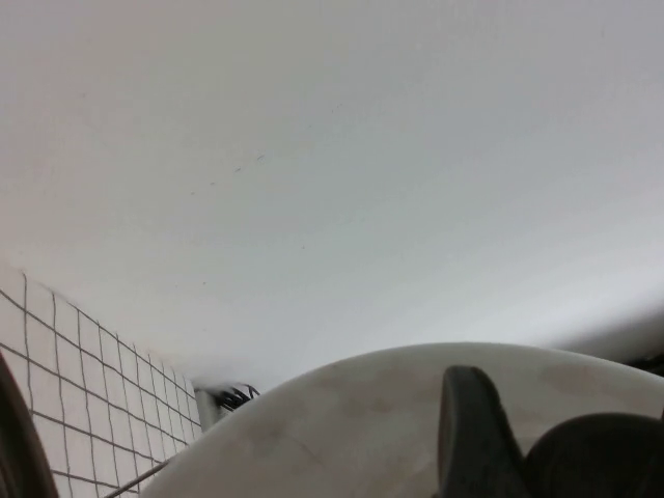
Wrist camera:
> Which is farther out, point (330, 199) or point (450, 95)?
The farther one is point (330, 199).
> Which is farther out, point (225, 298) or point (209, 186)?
The farther one is point (225, 298).
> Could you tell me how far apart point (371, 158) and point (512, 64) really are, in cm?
Best guess: 12.6 cm.
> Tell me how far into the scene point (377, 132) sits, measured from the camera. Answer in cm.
I'd say 47.8 cm.
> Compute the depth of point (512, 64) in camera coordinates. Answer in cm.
About 44.5 cm.
